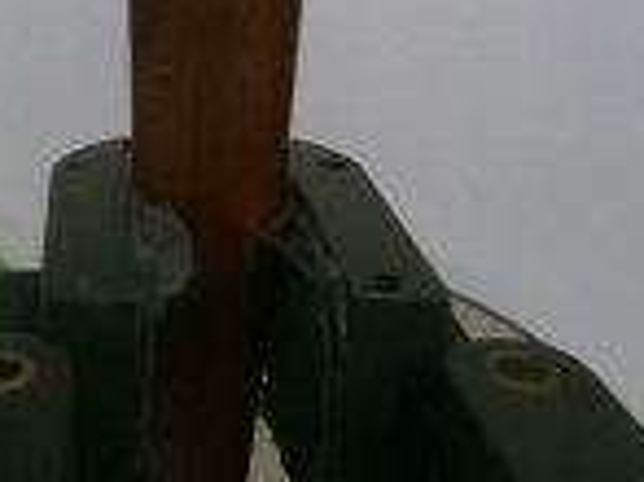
Depth comparison between the spot at pixel (343, 85) and the spot at pixel (46, 383): which is farther?
Answer: spot at pixel (343, 85)
Estimate how far from the lens the handle located at (216, 59) is. Give it in centimetres. No need to be exact.
Answer: 8
Tell me the distance from the camera to the spot at pixel (628, 181). Give it in centimetres. No need to be exact.
Answer: 29
Check which of the spot at pixel (475, 54) and the spot at pixel (558, 435) is farther from the camera.
Answer: spot at pixel (475, 54)
In terms of depth, which comes first from the camera: the spot at pixel (611, 339) or the spot at pixel (554, 449)?
Answer: spot at pixel (554, 449)
Between the spot at pixel (628, 181) and the spot at pixel (343, 85), how far is it? Give it in centimetres. No need to be exact.
Answer: 8
